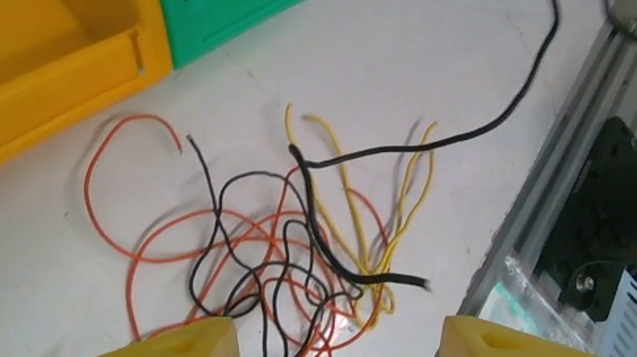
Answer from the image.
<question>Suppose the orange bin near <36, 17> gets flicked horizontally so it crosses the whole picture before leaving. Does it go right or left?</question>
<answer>Right</answer>
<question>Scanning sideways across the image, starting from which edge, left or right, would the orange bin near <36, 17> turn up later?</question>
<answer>Right</answer>
